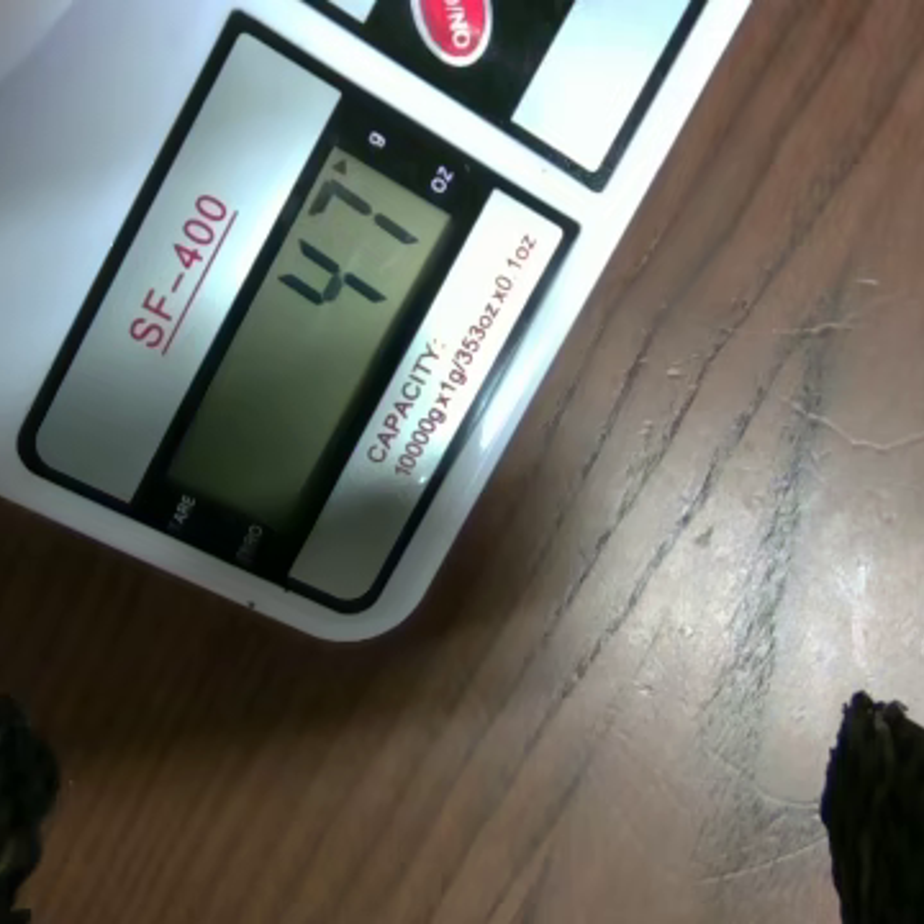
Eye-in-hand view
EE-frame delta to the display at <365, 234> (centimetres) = 1 to the left, 5 up, 5 forward
